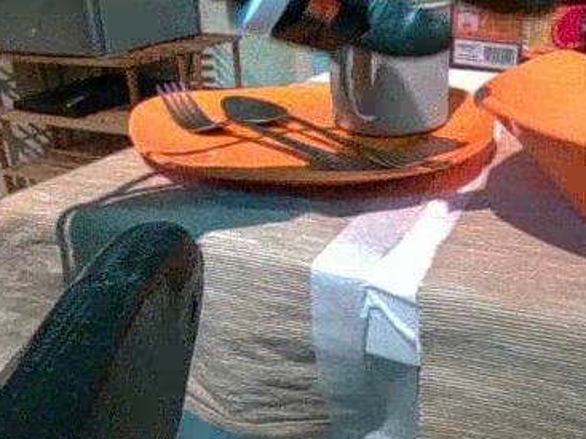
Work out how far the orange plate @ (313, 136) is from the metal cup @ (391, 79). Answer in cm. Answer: Approx. 5.9 centimeters.
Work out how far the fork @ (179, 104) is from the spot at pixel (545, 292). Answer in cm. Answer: Approx. 29.2 centimeters.
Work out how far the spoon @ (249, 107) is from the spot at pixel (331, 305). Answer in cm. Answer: Approx. 23.4 centimeters.
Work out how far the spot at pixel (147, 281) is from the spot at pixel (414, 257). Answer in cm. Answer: Approx. 19.1 centimeters.
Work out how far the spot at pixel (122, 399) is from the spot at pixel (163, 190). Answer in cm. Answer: Approx. 27.3 centimeters.
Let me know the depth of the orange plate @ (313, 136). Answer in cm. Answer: Approx. 39.9 centimeters.
